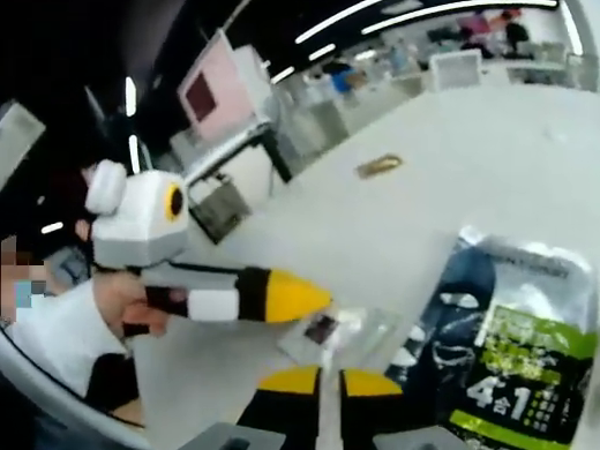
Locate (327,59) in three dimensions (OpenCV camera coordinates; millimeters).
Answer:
(390, -2983, 3641)

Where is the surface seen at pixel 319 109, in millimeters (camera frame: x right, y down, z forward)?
(220, -1563, 3026)

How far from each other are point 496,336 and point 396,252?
0.109m

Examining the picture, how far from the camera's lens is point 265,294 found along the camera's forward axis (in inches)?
5.91

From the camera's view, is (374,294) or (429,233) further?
(429,233)

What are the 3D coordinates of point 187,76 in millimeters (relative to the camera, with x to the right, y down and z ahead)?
(-326, -428, 552)

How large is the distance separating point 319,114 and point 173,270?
10.881 ft

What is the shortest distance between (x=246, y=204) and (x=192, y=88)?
1.341 metres

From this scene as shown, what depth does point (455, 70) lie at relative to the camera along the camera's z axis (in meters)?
1.099

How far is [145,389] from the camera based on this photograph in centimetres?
19.6

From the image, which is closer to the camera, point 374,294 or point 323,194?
point 374,294

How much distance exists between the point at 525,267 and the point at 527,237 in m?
0.036

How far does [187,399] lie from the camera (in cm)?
16.1

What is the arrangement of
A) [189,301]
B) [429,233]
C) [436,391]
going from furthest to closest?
1. [429,233]
2. [189,301]
3. [436,391]

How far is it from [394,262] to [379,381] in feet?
0.377

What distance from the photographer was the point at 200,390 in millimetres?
164

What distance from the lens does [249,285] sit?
15.1 centimetres

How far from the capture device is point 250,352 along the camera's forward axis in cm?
17.7

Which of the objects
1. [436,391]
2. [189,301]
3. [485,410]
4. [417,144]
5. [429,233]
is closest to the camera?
[485,410]

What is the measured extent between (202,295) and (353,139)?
51.4 cm

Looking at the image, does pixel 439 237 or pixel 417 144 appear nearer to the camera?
pixel 439 237

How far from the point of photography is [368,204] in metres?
0.271

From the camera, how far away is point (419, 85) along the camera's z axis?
1942 millimetres
